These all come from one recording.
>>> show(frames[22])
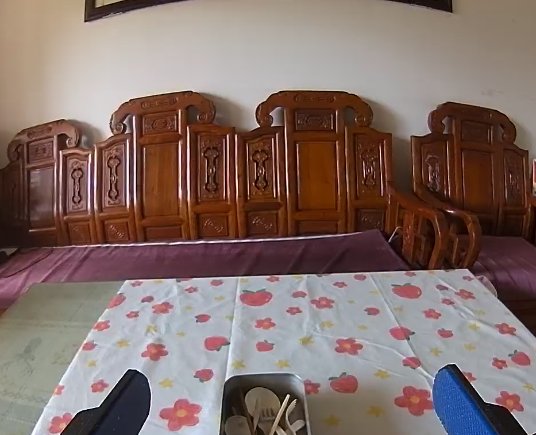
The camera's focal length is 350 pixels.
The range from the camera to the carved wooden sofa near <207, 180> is 5ft.
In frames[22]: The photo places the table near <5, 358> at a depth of 2ft.
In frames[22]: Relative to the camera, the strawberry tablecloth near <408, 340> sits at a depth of 2ft.
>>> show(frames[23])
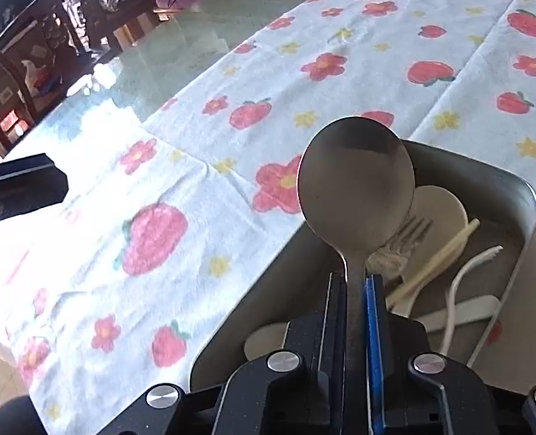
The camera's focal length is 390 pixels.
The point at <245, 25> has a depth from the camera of 2ft.
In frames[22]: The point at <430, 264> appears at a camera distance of 3ft.
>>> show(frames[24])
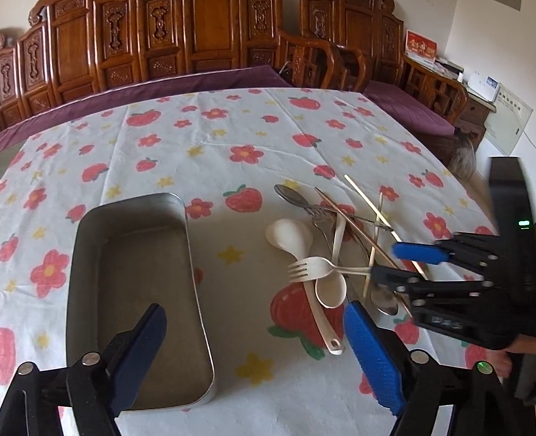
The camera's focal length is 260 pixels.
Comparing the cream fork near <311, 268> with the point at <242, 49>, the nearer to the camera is the cream fork near <311, 268>.
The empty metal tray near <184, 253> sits 1ft from the camera.
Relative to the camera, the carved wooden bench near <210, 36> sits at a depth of 3ft.
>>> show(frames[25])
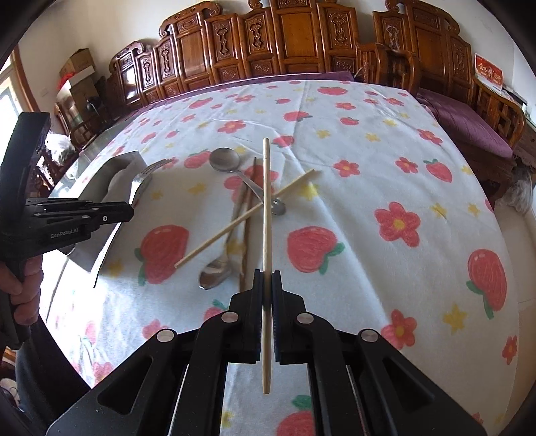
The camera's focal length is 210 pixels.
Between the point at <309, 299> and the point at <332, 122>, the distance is 1ft.
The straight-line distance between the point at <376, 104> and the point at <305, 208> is 1ft.
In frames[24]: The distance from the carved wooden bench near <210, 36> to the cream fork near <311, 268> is 4ft.
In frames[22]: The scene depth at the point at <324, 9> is 5ft.
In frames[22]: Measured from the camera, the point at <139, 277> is 4ft away.
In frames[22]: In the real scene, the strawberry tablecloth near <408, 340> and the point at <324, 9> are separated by 5ft, point to point.
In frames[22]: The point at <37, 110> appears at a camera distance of 5ft.
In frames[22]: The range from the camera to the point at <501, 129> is 5ft.
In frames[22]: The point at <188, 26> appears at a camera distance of 5ft.
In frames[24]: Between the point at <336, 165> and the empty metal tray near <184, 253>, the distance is 1ft.
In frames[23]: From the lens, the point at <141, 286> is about 1ft away.
